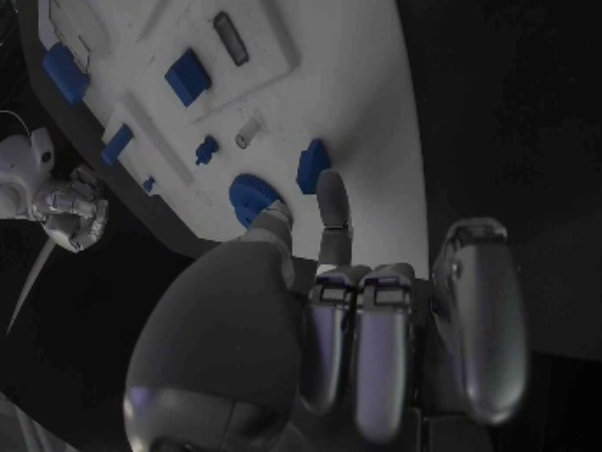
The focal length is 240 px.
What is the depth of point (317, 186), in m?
0.12
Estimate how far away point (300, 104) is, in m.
0.12
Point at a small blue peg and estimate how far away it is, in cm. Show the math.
Location: (312, 163)
Opposite edges: (299, 189), (325, 143)
Apparent span = sqrt((325 - 299)**2 + (189 - 143)**2) = 53 px
Physical span ~ 2.8 cm
Depth = focal length * physical span / apparent span = 240 * 2.8 / 53 = 12.7 cm
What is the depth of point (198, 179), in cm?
24.1
